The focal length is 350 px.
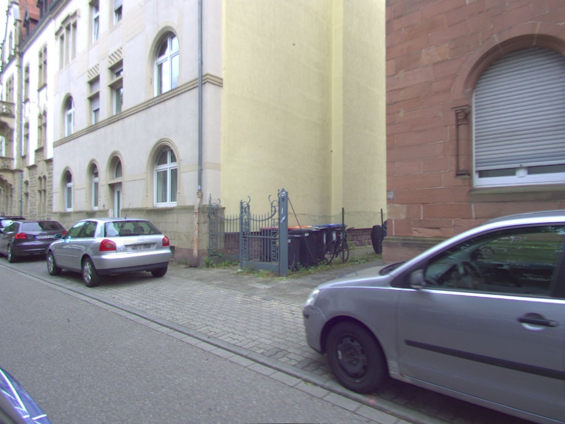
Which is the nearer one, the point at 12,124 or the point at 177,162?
the point at 177,162

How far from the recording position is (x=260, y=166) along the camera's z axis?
11.4 meters

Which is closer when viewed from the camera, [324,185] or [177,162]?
[177,162]

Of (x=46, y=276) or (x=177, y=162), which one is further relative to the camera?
(x=177, y=162)

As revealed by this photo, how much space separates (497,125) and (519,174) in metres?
0.81

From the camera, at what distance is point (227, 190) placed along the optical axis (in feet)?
34.0

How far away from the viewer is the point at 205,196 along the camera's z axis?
33.1ft

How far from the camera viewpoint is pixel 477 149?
5573 millimetres

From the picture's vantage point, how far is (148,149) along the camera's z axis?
12.4 meters

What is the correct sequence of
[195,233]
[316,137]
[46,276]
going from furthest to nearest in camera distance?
[316,137] > [195,233] > [46,276]

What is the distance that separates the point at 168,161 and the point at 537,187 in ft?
33.6

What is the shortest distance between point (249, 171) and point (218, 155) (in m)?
1.15

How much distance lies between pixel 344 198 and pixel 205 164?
6281mm

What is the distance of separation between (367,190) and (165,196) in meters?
8.48

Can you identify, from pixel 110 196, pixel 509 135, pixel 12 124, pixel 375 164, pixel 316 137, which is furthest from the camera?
pixel 12 124

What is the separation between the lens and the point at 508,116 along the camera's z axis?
5.31 meters

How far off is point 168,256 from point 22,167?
2160 cm

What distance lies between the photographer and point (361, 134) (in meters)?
15.2

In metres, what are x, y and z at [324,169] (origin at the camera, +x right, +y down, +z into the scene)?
(1.68, -1.65, 14.08)

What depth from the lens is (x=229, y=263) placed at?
1022 cm

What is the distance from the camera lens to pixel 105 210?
14.7 m

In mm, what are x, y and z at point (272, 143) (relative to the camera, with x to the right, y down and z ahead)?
(-331, -2223, 11818)

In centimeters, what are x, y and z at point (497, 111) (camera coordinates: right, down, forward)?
(336, -152, 543)
